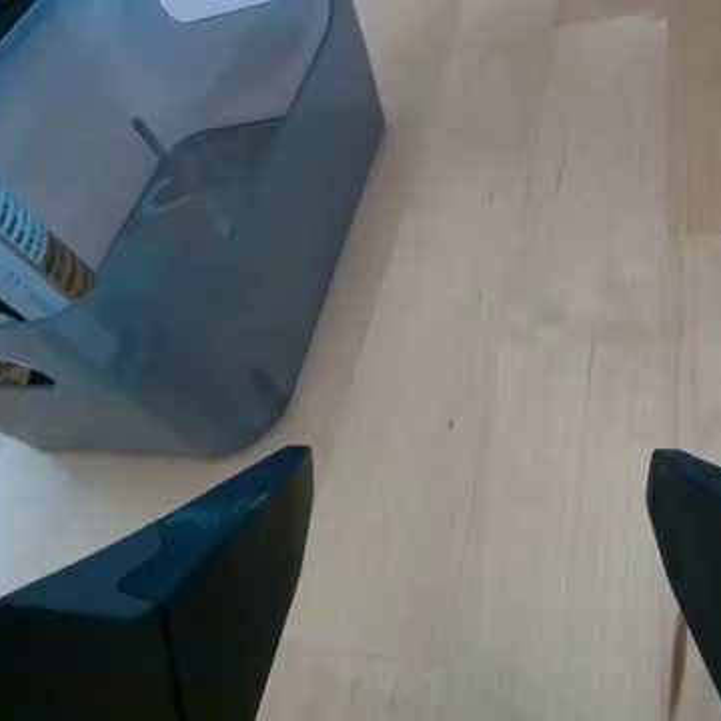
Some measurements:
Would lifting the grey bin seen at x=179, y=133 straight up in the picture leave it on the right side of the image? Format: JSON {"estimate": "no"}
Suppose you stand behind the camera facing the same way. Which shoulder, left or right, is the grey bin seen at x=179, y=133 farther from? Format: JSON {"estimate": "right"}
